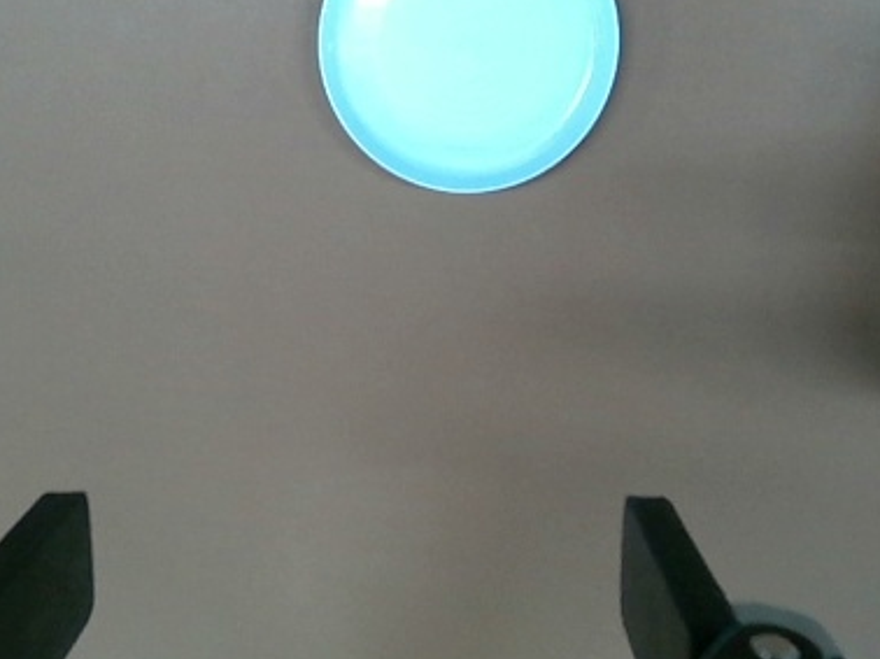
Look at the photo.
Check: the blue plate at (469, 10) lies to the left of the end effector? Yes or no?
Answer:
No
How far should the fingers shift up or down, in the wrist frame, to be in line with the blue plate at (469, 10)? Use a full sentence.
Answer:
In the wrist view, the vertical jog that puts the tool tip in line with the blue plate at (469, 10) is 0.148m up.
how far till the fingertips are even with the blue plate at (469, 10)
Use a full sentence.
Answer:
The forward offset of the blue plate at (469, 10) from the gripper's fingertips along the tool axis is 0.415m.
